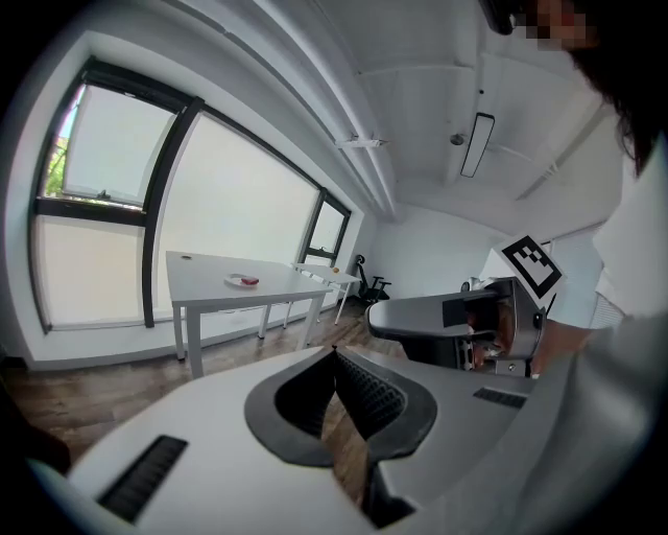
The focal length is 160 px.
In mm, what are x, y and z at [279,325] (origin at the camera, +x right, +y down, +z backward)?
(-627, 651, -1668)

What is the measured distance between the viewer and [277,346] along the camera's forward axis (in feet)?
4.41

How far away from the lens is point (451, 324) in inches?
3.46

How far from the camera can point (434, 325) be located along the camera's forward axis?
0.298 ft

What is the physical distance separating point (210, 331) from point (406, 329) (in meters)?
1.51

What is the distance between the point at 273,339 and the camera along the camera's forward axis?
142.3 centimetres

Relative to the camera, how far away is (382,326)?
101mm

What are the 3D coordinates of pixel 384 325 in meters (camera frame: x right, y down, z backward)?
(0.034, 0.039, -0.101)

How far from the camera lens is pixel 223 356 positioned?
96.4cm

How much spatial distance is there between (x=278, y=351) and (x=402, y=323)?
1.50 m

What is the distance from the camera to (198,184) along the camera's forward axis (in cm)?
67.7

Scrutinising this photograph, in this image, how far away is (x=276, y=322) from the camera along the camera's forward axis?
1.61 metres
